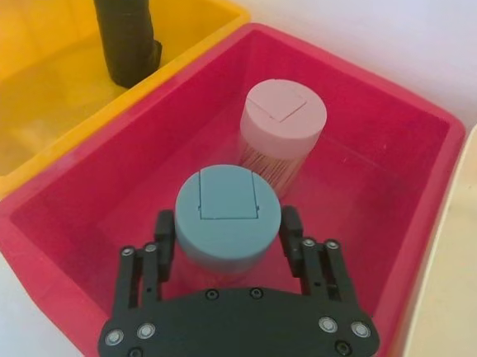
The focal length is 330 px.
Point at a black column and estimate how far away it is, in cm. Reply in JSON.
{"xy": [125, 19], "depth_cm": 25.0}
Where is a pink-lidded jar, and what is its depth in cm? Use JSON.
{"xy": [283, 122], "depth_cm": 18.3}
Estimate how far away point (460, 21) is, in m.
0.21
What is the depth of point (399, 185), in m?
0.25
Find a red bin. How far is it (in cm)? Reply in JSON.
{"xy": [47, 209], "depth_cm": 17.4}
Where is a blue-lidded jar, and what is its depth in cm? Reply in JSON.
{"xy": [227, 218], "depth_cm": 15.4}
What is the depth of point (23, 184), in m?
0.16
